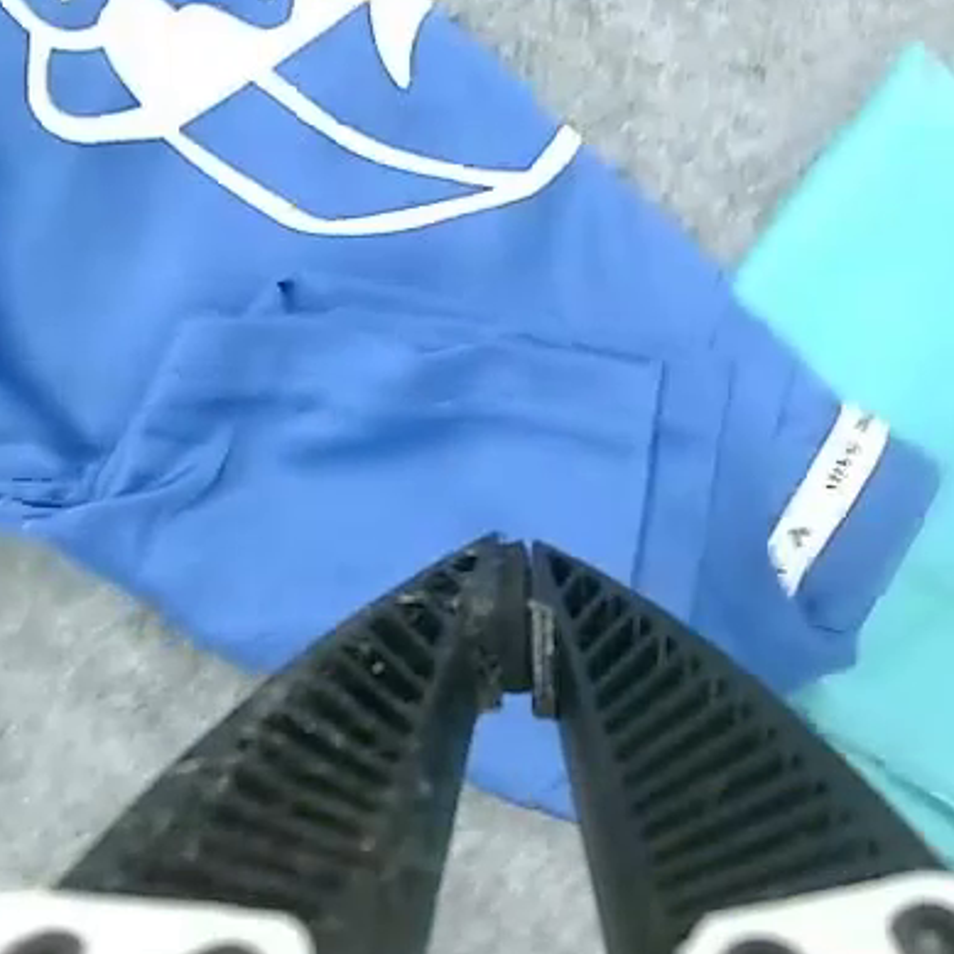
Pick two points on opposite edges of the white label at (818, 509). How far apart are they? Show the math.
True span ≈ 4.0 cm
Opposite edges: (779, 580), (871, 414)
Apparent span = √((871 - 779)² + (580 - 414)²) = 190 px
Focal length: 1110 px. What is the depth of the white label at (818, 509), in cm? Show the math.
Depth = focal length × true span / apparent span = 1110 × 4.0 / 190 = 23.4 cm
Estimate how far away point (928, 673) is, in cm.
27.2
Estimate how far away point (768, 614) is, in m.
0.235
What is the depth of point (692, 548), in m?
0.234
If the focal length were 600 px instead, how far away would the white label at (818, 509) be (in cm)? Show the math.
Depth = focal length × true span / apparent span = 600 × 4.0 / 190 = 12.6 cm
